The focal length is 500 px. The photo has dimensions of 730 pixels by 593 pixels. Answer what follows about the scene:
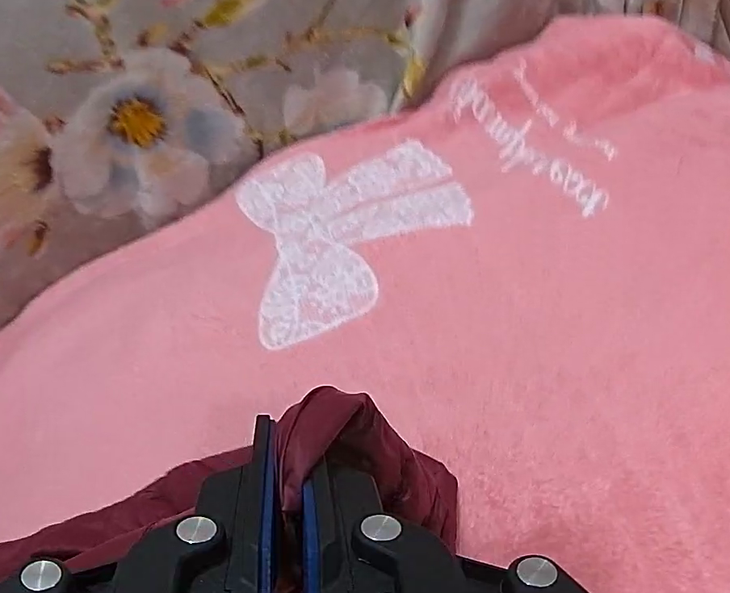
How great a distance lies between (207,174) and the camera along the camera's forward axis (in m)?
0.567

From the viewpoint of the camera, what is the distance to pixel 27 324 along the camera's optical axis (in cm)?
53.4

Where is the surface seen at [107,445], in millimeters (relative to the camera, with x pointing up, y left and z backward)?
(-131, 219, -378)

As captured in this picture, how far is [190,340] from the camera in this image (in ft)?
1.390

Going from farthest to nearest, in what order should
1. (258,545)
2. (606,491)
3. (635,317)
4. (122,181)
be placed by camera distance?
1. (122,181)
2. (635,317)
3. (606,491)
4. (258,545)

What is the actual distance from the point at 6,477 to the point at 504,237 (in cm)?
53.0

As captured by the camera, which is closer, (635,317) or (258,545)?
(258,545)

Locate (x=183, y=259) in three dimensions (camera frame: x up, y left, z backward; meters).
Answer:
(0.041, 0.194, -0.514)

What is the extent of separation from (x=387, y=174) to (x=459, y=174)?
0.260 ft

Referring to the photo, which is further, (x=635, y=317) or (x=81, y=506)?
(x=81, y=506)

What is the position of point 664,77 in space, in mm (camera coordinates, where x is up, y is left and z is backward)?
(246, -350, -456)

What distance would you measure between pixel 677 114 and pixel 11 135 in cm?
68.6

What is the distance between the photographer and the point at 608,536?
200mm

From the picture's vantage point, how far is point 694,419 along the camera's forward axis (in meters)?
0.222

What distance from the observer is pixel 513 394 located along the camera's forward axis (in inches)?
11.18

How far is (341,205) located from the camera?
0.491m

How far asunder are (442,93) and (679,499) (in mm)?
494

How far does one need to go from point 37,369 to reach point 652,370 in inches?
22.77

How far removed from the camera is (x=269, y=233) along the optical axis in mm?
505

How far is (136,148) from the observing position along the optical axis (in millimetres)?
502

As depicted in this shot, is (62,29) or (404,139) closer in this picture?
(62,29)

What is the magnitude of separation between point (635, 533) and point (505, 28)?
1.774ft

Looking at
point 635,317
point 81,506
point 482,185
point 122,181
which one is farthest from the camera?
point 122,181
